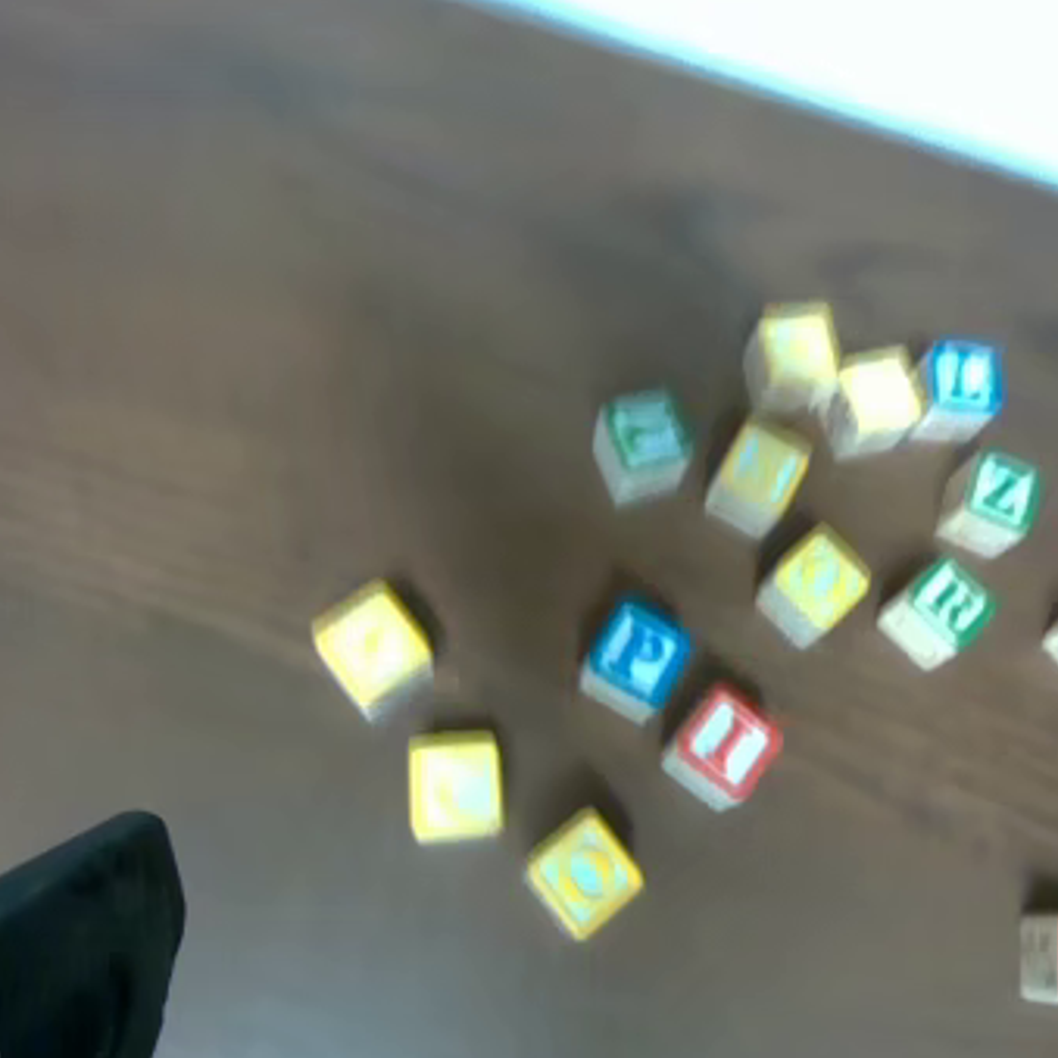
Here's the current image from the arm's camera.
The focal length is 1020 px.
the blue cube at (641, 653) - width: 3cm
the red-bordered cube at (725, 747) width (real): 3cm
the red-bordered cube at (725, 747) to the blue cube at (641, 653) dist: 5cm
